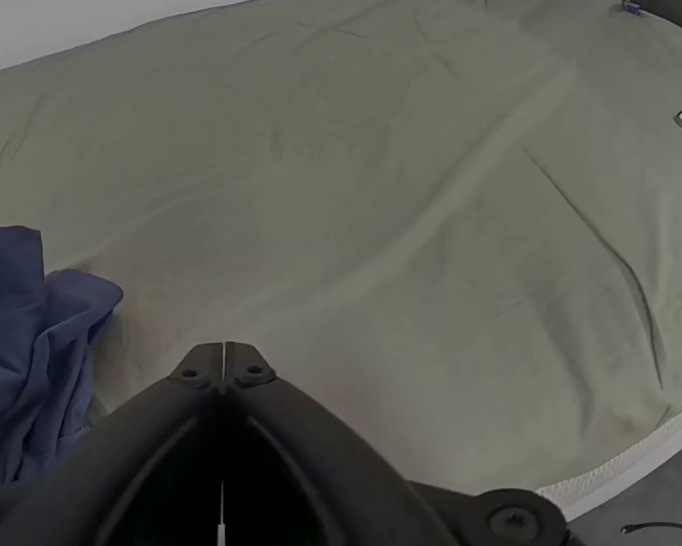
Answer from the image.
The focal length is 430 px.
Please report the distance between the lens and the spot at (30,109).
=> 55.4 centimeters.
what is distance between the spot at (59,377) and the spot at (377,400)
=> 18.9 centimeters.
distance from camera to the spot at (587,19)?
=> 57.7 centimeters.
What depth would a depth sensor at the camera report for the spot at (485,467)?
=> 21.7 centimeters.
